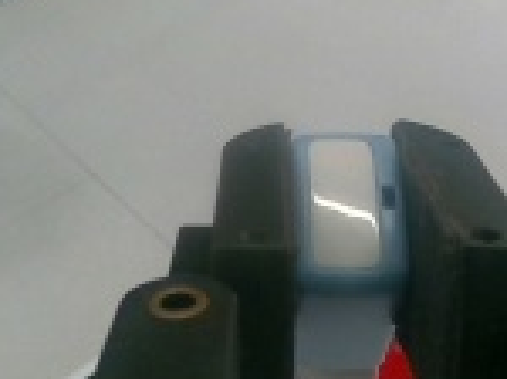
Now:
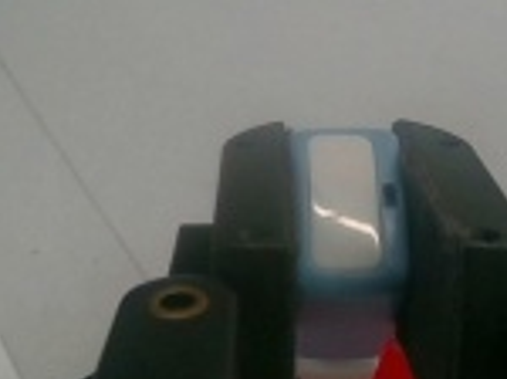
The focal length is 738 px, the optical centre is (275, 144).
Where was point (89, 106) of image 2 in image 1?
[170, 202]
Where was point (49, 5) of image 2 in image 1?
[131, 145]
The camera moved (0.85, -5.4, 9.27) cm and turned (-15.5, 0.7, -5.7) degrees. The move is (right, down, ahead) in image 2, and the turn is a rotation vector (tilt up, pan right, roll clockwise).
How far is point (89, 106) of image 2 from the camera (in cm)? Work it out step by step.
Match in image 1: (170, 202)
Lens distortion: small
Without the rotation = (170, 202) rotated by (15.5, -0.7, 5.7) degrees = (164, -11)
Shift in y = -11 - 106 = -117 px
Pixels from centre = -11 - 144 = -155 px
Depth = (focal length × move down - pixels from centre × move ahead) / shift = (738 × (-5.4) - (-155) × 9.27) / (-117) = (-3985.2 - (-1436.85)) / (-117) = -2548.35 / (-117) = 21.8 cm
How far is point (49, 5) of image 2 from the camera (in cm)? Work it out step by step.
Match in image 1: (131, 145)
Lens distortion: small
Without the rotation = (131, 145) rotated by (15.5, -0.7, 5.7) degrees = (126, -75)
Shift in y = -75 - 5 = -80 px
Pixels from centre = -75 - 144 = -219 px
Depth = (focal length × move down - pixels from centre × move ahead) / shift = (738 × (-5.4) - (-219) × 9.27) / (-80) = (-3985.2 - (-2030.13)) / (-80) = -1955.07 / (-80) = 24.4 cm
